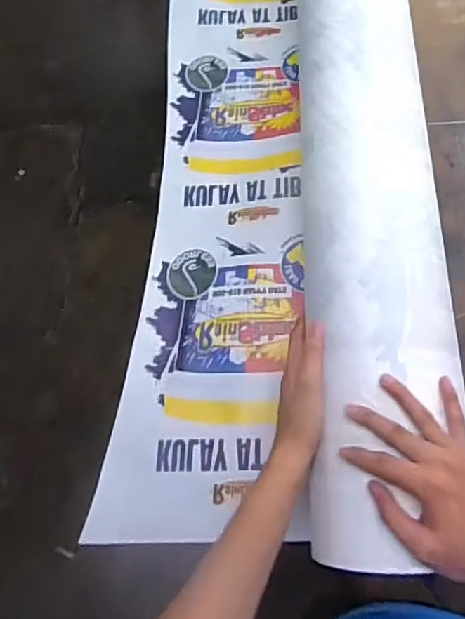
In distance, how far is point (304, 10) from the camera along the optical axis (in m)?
0.712

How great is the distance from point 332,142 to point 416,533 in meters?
0.396

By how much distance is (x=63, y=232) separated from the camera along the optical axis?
1836 mm

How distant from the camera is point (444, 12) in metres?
0.839

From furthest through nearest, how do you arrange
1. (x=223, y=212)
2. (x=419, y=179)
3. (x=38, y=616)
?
(x=38, y=616) → (x=223, y=212) → (x=419, y=179)

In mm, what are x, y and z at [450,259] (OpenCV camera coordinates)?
(308, -73, 744)

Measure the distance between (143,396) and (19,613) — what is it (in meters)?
1.144

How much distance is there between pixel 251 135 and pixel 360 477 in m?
0.531

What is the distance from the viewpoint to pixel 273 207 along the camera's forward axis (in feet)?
2.625

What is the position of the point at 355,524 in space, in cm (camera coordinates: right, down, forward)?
(11.7, 18.3, 55.3)

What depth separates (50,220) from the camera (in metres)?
1.853

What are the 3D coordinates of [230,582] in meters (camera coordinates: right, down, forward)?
(0.005, 0.214, 0.536)

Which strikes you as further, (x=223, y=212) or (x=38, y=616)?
(x=38, y=616)

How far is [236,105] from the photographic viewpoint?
0.863 m

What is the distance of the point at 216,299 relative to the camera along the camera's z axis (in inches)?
31.10

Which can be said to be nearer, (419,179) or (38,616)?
(419,179)

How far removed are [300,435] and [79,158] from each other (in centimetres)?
156.7

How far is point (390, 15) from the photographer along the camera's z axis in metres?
0.688

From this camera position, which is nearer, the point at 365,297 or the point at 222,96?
the point at 365,297

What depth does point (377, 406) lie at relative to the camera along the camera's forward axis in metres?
0.547

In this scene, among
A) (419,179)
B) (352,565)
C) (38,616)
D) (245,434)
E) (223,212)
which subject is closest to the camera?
(352,565)

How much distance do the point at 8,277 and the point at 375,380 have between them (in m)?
1.541

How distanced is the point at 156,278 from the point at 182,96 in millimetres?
315
